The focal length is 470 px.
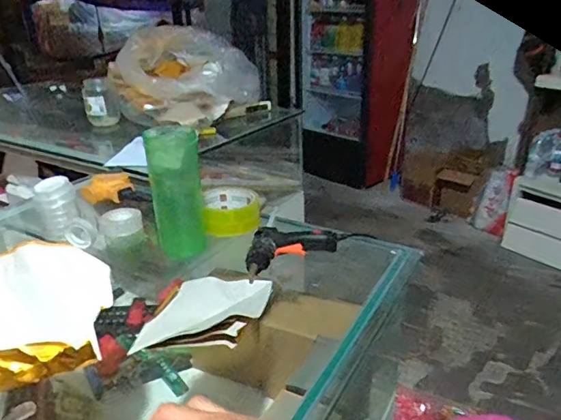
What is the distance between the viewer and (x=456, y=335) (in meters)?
1.724

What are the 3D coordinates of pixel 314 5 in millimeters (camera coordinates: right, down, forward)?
(168, -995, 2305)

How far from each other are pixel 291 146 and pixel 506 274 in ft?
3.908

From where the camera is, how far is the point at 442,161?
7.383 ft

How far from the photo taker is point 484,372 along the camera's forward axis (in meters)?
1.547

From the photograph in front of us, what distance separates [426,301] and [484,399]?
1.540 ft

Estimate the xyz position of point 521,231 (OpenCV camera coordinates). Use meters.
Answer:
(1.024, 0.091, 2.009)

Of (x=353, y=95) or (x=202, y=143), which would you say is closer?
(x=202, y=143)

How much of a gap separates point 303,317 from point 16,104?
4.245 feet

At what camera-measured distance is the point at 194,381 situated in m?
0.709

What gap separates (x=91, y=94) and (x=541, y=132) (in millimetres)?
1643

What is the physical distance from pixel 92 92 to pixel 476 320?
1552 mm

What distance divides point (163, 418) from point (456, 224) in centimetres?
235.6

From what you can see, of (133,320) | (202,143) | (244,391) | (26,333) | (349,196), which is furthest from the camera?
(349,196)

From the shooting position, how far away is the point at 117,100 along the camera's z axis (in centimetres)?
116.6

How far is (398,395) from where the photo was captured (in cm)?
131.7

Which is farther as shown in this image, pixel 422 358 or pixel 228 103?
pixel 422 358

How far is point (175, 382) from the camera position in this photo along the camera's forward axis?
2.319ft

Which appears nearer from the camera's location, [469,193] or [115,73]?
[115,73]

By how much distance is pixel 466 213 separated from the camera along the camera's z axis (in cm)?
254.4

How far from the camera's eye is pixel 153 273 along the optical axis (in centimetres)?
97.0

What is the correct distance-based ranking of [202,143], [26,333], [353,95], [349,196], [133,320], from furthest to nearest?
[349,196], [353,95], [202,143], [133,320], [26,333]

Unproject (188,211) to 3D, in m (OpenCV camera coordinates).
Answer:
(-0.119, 0.001, 0.611)
